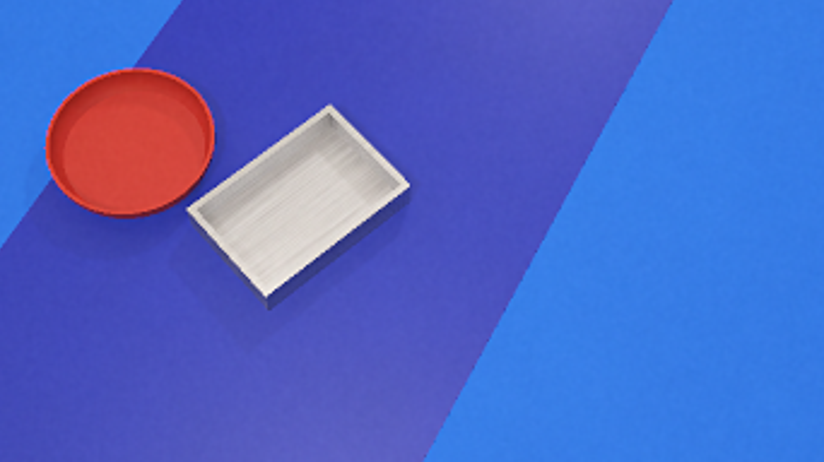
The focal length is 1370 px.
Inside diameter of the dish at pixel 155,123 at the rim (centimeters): 8.2 centimeters
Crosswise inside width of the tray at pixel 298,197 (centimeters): 5.6 centimeters
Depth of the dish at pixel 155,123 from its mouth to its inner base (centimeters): 1.2 centimeters
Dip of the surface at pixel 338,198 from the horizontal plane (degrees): 0 degrees
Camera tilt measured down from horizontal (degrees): 63 degrees
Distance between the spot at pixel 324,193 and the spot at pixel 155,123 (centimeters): 9.8 centimeters
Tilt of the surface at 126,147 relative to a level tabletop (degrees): 0 degrees
